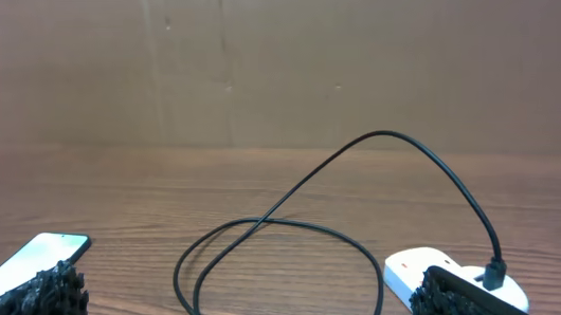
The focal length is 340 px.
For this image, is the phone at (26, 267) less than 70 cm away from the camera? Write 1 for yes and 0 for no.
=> 1
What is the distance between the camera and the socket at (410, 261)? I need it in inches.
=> 13.1 in, roughly.
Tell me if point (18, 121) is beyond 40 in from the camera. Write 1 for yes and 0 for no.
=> 0
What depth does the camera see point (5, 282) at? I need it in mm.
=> Roughly 333 mm from the viewpoint.
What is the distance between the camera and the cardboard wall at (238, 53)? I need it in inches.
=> It's roughly 23.1 in from the lens.
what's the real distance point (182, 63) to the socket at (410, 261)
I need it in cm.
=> Just about 48.4 cm.
